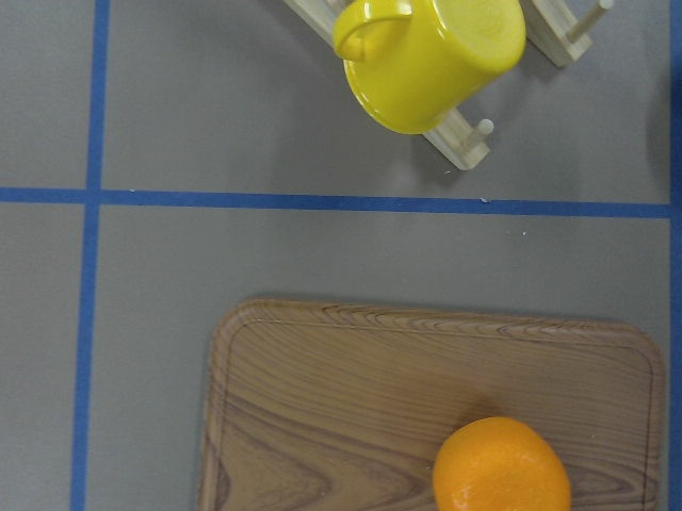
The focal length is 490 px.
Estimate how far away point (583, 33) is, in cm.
31.5
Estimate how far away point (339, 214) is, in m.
0.339
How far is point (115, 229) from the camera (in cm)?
33.5
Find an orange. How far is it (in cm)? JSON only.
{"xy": [501, 466], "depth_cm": 27.6}
